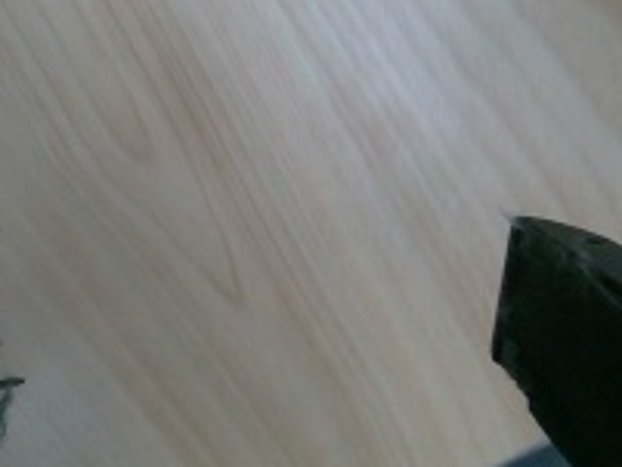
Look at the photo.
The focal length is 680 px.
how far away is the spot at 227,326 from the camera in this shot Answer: Depth: 19.1 cm.
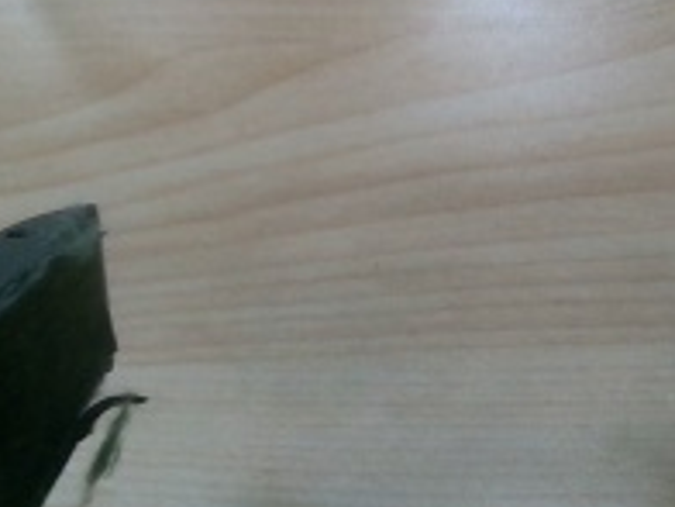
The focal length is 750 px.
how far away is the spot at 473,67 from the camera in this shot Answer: Depth: 16.8 cm.
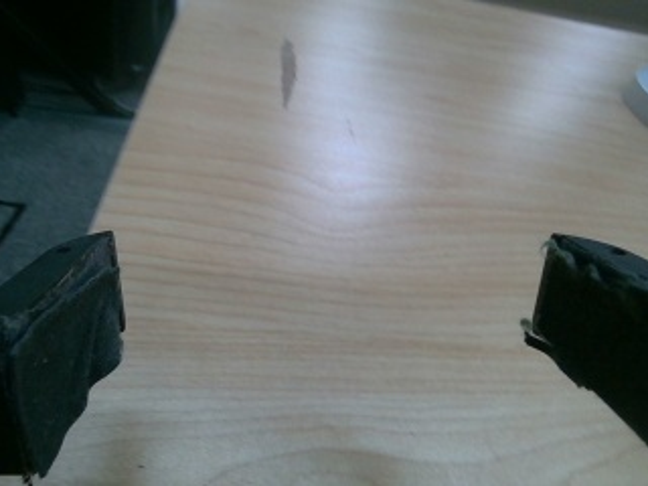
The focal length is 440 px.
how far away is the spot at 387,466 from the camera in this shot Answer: Depth: 12.0 cm.
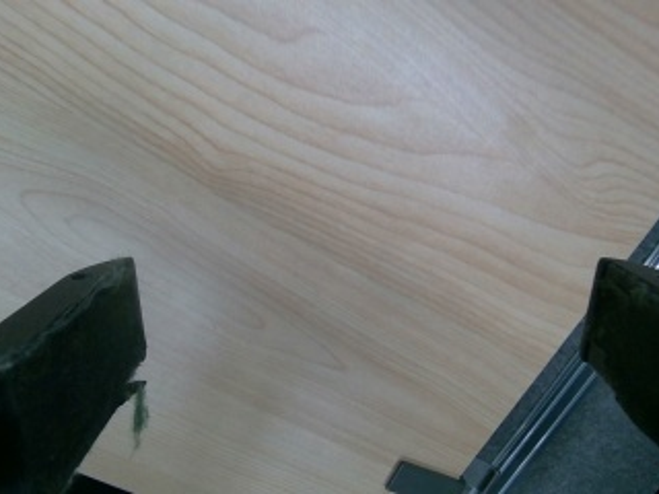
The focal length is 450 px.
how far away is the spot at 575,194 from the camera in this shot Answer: Depth: 22.5 cm.
